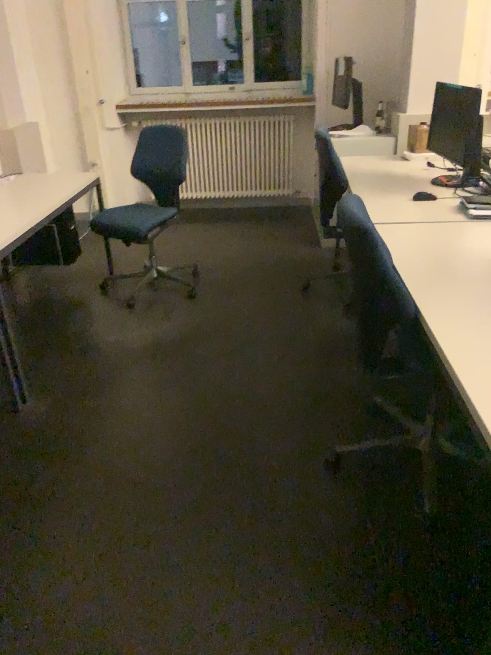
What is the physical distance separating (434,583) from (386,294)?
85 centimetres

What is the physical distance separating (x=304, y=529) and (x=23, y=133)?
12.3ft

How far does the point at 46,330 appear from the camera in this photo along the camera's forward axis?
3.13 meters

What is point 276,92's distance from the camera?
4.90 m

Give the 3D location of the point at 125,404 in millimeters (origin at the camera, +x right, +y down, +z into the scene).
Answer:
(-538, 379, 2457)

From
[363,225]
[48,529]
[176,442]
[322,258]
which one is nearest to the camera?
[363,225]

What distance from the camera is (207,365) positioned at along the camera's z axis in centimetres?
273

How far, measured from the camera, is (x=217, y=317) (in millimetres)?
3207

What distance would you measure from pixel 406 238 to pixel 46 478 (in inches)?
65.2

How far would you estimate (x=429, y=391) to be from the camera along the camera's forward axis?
2.02 metres

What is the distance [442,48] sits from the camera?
362cm

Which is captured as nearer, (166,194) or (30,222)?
(30,222)

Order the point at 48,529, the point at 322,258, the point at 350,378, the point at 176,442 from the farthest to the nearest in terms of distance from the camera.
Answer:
the point at 322,258, the point at 350,378, the point at 176,442, the point at 48,529

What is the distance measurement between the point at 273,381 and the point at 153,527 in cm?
98

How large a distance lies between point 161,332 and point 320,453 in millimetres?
1297

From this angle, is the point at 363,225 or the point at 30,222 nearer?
the point at 363,225

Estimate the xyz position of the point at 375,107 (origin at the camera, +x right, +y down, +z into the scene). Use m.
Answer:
(1.15, -1.86, 4.75)

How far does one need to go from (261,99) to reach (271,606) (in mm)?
4337

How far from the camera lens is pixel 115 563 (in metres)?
1.69

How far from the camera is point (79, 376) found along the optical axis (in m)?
2.68

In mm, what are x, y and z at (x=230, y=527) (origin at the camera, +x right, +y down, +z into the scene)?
(-47, 682, 1796)

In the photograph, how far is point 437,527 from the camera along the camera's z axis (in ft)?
5.80
